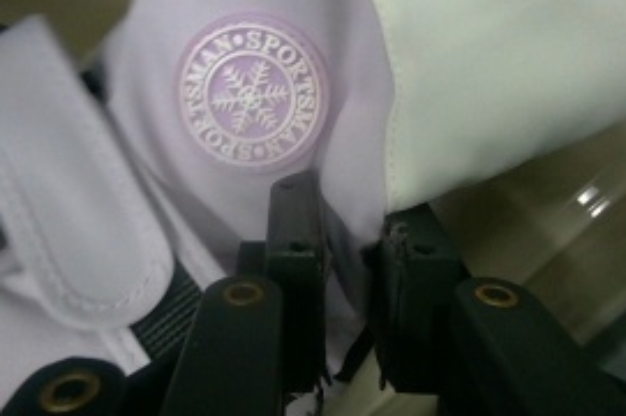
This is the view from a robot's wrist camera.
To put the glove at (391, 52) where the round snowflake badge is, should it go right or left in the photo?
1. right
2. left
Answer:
2
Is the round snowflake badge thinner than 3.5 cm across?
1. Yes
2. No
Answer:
1
